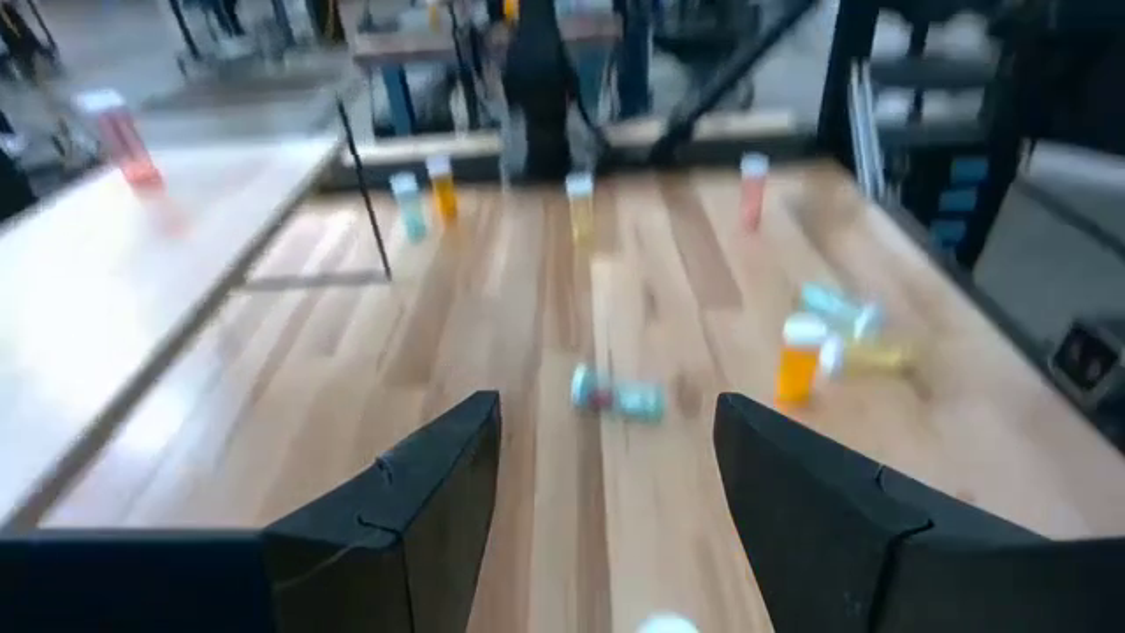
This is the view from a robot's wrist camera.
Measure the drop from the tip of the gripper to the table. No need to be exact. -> 216 mm
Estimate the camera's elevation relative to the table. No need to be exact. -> 298 mm
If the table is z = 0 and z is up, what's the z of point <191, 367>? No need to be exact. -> 0 mm
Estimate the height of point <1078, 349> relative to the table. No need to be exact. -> 33 mm
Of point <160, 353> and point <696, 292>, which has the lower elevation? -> Point <696, 292>
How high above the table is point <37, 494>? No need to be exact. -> 145 mm
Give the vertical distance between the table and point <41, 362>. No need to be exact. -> 147 mm
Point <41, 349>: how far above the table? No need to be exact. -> 148 mm
